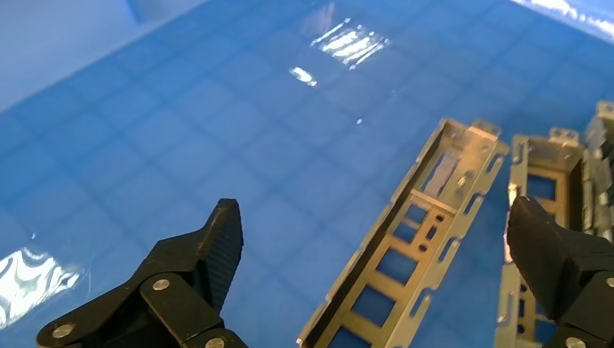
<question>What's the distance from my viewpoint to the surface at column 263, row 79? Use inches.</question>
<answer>10.8 in</answer>
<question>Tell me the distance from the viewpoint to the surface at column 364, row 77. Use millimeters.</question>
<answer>270 mm</answer>
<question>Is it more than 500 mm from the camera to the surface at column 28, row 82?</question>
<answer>no</answer>
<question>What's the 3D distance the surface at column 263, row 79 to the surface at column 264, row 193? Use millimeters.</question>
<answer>86 mm</answer>
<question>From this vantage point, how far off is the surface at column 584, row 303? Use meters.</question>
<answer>0.090 m</answer>
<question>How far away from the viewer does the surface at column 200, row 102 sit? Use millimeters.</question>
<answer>267 mm</answer>
